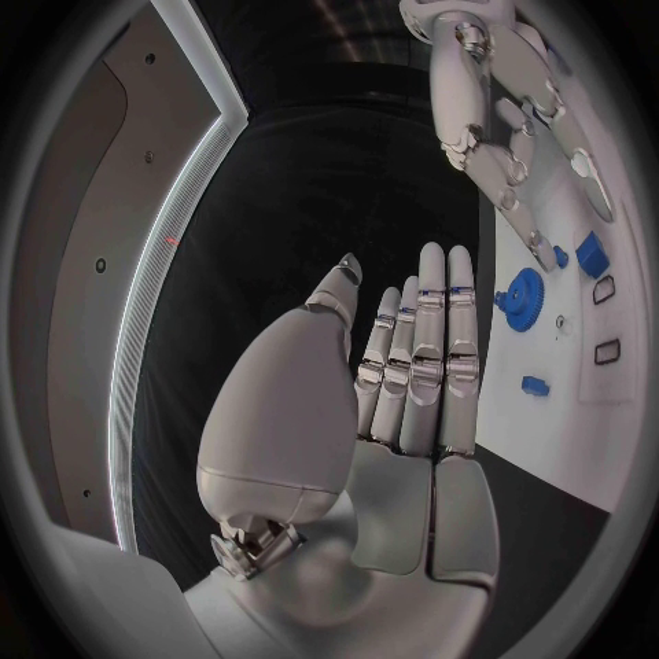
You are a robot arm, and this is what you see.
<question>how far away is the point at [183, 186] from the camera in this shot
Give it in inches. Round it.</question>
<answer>approximately 32 in</answer>
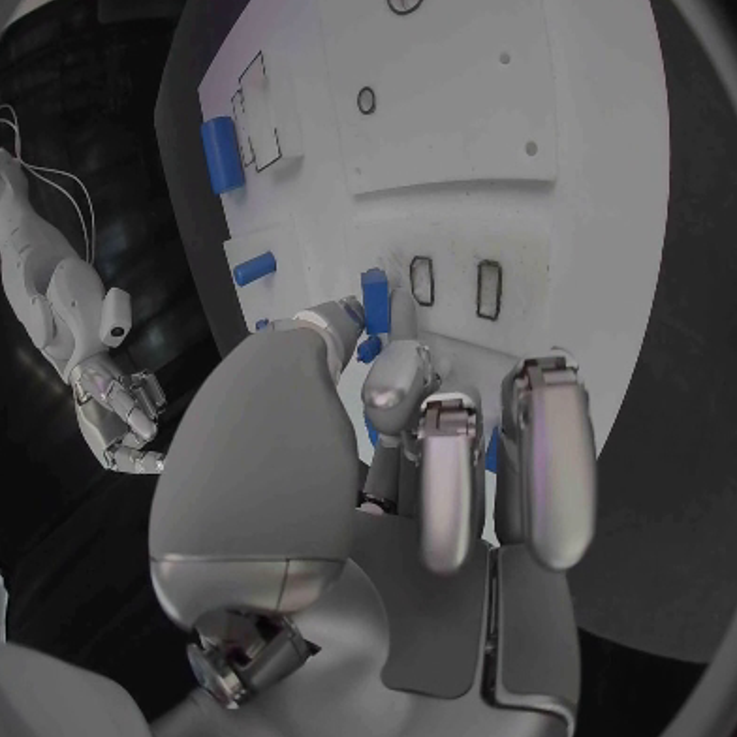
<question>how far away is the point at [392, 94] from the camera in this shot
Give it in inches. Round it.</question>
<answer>approximately 4 in</answer>
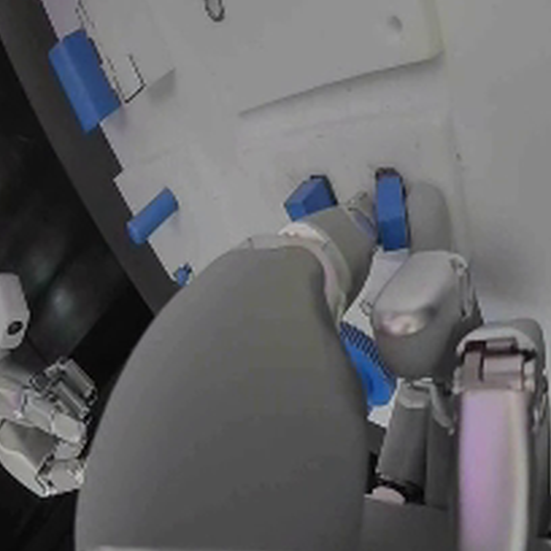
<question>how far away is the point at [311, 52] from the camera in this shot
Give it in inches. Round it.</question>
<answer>approximately 5 in</answer>
